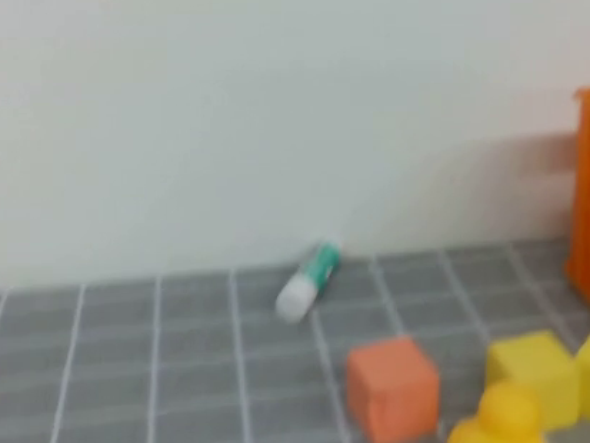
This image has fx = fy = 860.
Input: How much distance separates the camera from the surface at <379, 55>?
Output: 54.5 cm
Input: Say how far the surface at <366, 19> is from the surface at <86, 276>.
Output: 25.8 cm
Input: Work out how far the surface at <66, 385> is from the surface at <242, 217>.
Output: 15.8 cm
